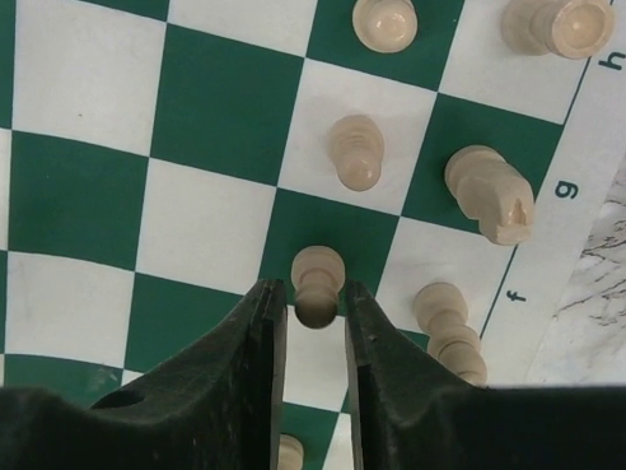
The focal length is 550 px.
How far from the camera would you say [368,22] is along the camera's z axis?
0.119m

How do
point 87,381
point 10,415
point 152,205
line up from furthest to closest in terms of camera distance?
point 87,381, point 152,205, point 10,415

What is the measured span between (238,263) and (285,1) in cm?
7.6

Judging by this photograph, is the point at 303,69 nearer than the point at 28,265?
Yes

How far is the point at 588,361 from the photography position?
7.16 inches

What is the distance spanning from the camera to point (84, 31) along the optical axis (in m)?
0.144

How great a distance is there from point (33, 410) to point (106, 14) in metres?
0.132

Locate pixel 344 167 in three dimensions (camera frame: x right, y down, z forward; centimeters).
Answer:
(0.8, -1.6, 13.2)

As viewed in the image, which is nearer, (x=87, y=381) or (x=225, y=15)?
(x=225, y=15)

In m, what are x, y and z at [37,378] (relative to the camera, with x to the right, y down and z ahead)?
(-0.091, 0.048, 0.187)

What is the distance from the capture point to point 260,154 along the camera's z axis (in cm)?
15.6

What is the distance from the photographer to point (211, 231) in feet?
0.542

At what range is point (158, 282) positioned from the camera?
17.2 centimetres

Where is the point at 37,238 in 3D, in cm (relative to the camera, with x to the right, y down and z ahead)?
(-8.2, 0.1, 16.7)

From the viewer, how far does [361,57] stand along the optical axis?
0.476 feet

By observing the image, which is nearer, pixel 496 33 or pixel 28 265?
pixel 496 33

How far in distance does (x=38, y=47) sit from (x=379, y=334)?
0.383 feet

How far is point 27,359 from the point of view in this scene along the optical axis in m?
0.184

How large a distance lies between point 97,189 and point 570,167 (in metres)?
0.136

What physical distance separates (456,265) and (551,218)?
0.031m

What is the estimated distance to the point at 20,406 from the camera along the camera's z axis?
3.5 centimetres

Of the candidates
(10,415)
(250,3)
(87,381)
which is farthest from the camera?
(87,381)

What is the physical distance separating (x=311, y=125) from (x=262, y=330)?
0.219 feet
